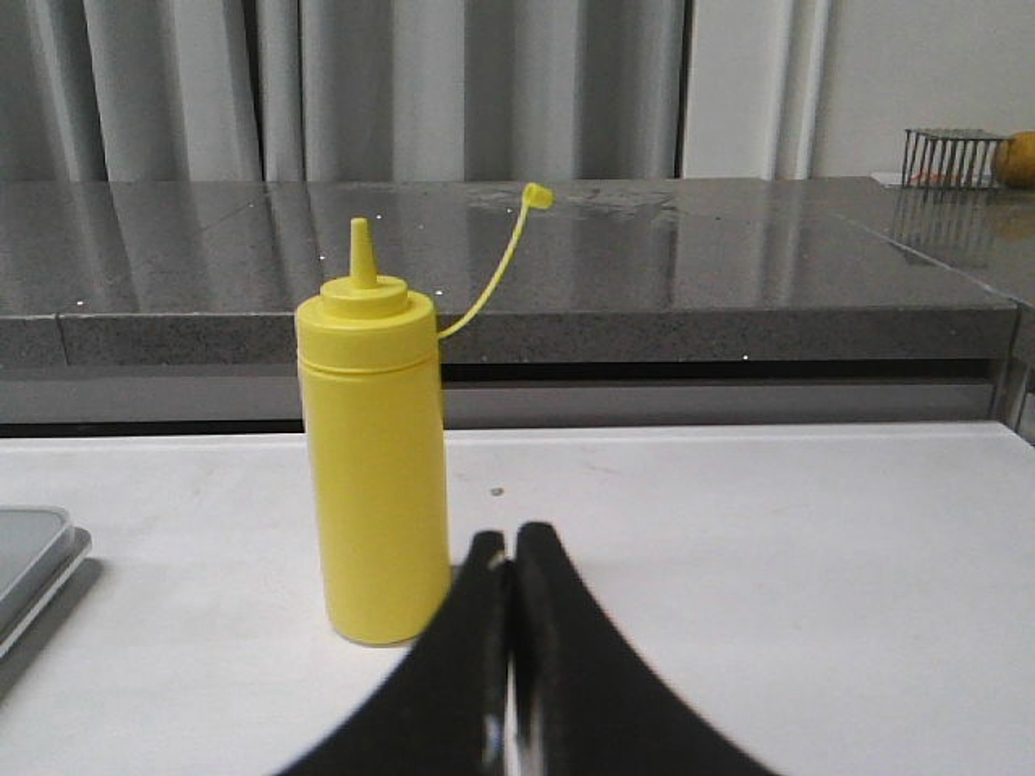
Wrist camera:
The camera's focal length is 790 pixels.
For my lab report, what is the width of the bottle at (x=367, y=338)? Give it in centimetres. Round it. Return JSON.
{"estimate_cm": 6}
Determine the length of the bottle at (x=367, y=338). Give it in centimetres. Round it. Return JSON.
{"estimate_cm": 20}
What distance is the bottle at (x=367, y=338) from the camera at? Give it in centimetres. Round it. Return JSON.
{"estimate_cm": 33}
